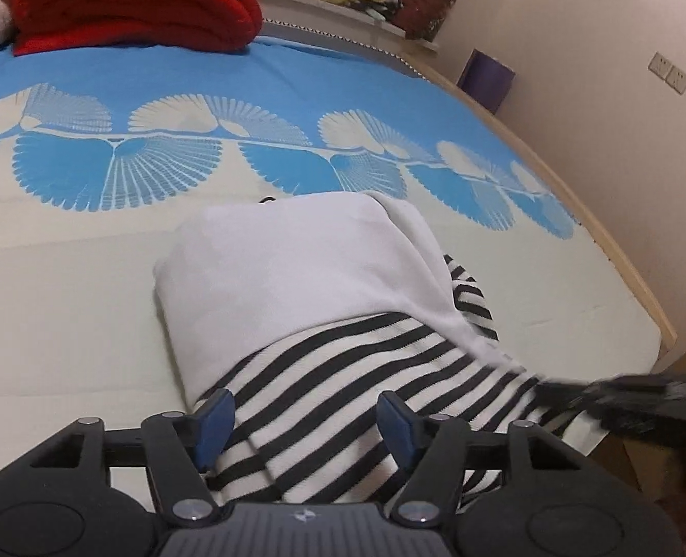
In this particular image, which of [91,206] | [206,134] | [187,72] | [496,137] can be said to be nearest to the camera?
[91,206]

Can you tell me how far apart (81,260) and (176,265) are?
0.12 metres

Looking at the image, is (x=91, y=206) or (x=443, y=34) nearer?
(x=91, y=206)

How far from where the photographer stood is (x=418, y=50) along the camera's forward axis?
1.51 meters

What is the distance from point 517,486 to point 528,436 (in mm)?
27

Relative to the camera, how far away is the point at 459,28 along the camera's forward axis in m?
1.40

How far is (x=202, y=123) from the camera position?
507 mm

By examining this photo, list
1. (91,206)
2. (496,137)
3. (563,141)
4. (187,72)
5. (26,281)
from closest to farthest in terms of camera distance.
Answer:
1. (26,281)
2. (91,206)
3. (187,72)
4. (496,137)
5. (563,141)

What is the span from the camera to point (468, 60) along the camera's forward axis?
1.41m

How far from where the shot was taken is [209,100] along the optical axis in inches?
22.43

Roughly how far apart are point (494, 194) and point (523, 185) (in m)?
0.23

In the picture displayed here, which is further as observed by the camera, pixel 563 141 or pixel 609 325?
pixel 563 141

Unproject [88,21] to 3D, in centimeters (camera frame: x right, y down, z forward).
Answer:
(-51.6, -56.4, 54.1)

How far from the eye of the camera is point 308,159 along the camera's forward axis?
0.54 m

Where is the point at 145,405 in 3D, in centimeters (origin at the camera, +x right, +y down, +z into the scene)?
(-13.0, 8.4, 22.1)

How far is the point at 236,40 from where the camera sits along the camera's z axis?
76.2 centimetres

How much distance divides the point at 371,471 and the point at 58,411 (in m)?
0.20

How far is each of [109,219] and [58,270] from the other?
8.3 centimetres

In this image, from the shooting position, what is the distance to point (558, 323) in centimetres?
52.8

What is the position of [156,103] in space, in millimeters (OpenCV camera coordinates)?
(-282, -280, 504)

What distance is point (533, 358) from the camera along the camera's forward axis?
1.437 ft

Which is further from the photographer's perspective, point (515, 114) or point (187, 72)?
point (515, 114)

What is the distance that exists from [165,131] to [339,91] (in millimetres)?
484
